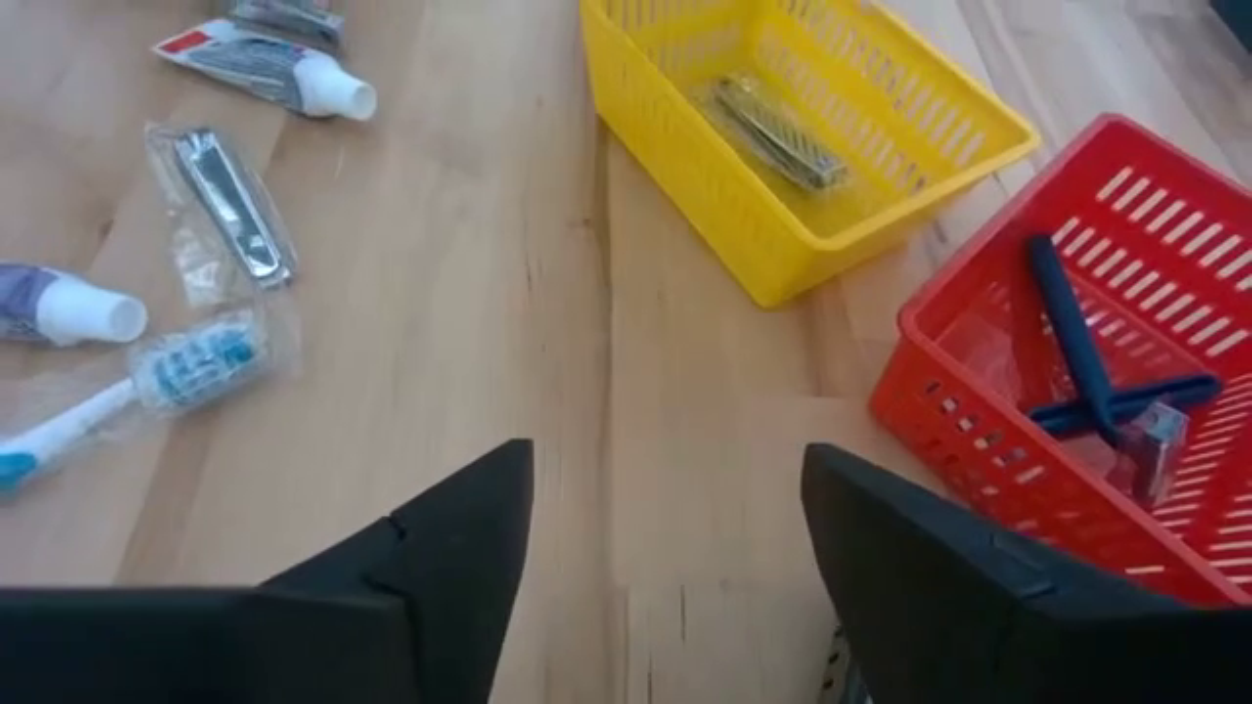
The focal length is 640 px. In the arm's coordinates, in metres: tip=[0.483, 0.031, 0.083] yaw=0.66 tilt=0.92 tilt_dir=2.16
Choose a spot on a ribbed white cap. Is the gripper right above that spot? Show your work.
Ribbed white cap: pixel (85, 311)
Spot straight below the gripper: (628, 582)
Error right in the image ≈ -0.171 m
Error up in the image ≈ 0.070 m
Image right, in the arm's axes = (cos(yaw), sin(yaw)) = (cos(0.66), sin(0.66)) = (0.790, 0.613)
Image up, in the arm's axes = (-sin(yaw), cos(yaw)) = (-0.613, 0.790)
Move = error right · image right + error up · image up = -0.171 · (0.790, 0.613) + 0.070 · (-0.613, 0.790) = (-0.178, -0.050) m
Goal = tip + move = (0.483, 0.031) + (-0.178, -0.050) = (0.305, -0.019) m
Distance to move = √((-0.178)² + (-0.050)²) = 0.185 m
Lined up (within 0.02 m)? 0.185 ≥ 0.02, so no
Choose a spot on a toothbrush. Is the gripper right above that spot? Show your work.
Toothbrush: pixel (206, 360)
Spot straight below the gripper: (628, 582)
Error right in the image ≈ -0.133 m
Error up in the image ≈ 0.059 m
Image right, in the arm's axes = (cos(yaw), sin(yaw)) = (cos(0.66), sin(0.66)) = (0.790, 0.613)
Image up, in the arm's axes = (-sin(yaw), cos(yaw)) = (-0.613, 0.790)
Move = error right · image right + error up · image up = -0.133 · (0.790, 0.613) + 0.059 · (-0.613, 0.790) = (-0.141, -0.035) m
Goal = tip + move = (0.483, 0.031) + (-0.141, -0.035) = (0.342, -0.004) m
Distance to move = √((-0.141)² + (-0.035)²) = 0.145 m
Lined up (within 0.02 m)? 0.145 ≥ 0.02, so no
